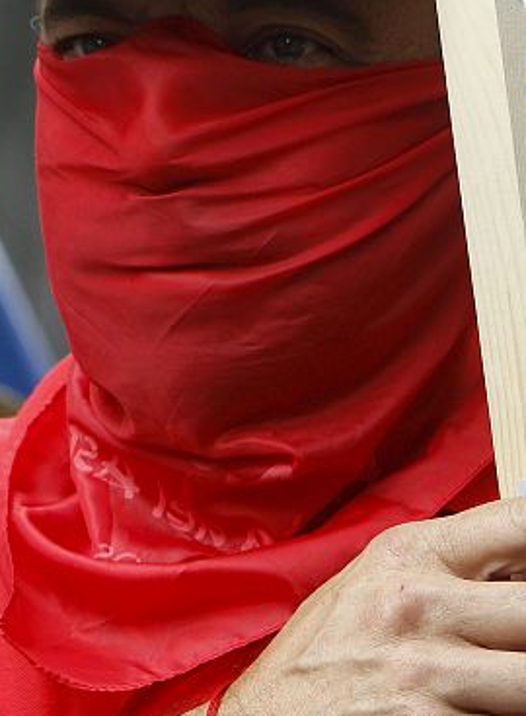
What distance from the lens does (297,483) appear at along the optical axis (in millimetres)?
4100

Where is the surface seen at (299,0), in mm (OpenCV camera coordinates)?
(28, -277, 4119)

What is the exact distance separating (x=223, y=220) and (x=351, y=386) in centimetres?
19

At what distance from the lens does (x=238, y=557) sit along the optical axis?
4.11 m

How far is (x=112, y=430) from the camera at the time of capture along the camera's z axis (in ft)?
13.9

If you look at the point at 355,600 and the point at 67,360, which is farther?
the point at 67,360

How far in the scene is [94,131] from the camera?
4.13 meters

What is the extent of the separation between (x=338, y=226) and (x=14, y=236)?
20.3m

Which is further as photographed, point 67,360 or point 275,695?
point 67,360

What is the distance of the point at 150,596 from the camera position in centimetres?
415

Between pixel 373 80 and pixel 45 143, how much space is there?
1.04 feet

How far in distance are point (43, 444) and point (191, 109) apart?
57 cm

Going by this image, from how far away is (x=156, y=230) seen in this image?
13.3 ft

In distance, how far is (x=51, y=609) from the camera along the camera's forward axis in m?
4.27

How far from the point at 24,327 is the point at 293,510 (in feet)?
23.9

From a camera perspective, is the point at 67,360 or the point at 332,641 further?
the point at 67,360

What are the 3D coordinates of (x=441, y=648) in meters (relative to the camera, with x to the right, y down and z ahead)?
(0.12, 0.20, 3.66)

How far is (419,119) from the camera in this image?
407cm

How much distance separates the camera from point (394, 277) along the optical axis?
13.2ft

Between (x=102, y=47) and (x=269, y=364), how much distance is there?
1.24 feet

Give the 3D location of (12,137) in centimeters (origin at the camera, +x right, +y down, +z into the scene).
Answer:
(-116, -103, 2473)
